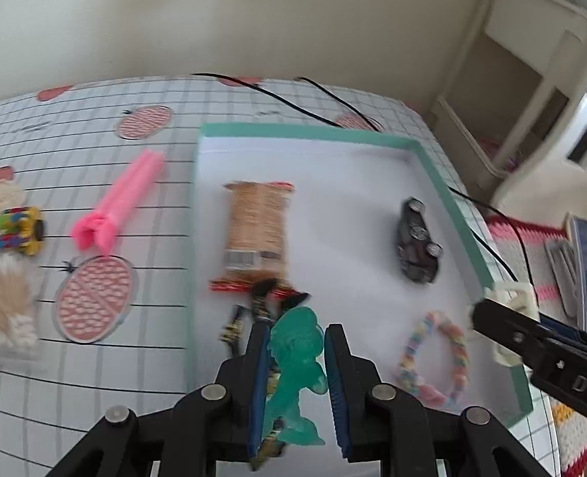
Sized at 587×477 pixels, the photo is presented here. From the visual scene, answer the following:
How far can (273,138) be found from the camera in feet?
0.966

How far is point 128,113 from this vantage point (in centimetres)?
31.7

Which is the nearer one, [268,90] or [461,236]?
[461,236]

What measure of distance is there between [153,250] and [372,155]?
0.239m

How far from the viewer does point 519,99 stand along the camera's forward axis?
0.472 m

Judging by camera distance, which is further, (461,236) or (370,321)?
(461,236)

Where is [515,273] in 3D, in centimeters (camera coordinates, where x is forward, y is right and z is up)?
(28.7, 24.8, -3.6)

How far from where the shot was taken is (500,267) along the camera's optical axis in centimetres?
27.7

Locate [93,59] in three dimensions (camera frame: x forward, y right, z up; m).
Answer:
(0.381, -0.330, 0.304)

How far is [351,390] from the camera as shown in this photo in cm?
8.0

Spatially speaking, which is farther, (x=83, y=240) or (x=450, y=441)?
(x=83, y=240)

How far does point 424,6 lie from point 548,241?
0.406 m

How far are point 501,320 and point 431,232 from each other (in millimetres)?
158

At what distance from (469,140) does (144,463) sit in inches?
20.48

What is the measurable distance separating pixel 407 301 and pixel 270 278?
0.111 metres

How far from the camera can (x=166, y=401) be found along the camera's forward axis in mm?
158

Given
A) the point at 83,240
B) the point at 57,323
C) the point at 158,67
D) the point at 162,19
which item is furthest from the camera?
the point at 158,67

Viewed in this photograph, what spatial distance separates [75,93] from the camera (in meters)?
0.334

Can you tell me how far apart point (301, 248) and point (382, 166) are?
0.480 ft

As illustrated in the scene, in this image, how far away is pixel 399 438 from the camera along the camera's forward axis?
0.191 feet

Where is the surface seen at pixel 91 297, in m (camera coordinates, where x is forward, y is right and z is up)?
(0.186, -0.142, -0.040)

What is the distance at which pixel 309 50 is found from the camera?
17.48 inches

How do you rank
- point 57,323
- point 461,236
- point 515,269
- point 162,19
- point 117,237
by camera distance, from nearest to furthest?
point 57,323 < point 117,237 < point 461,236 < point 515,269 < point 162,19
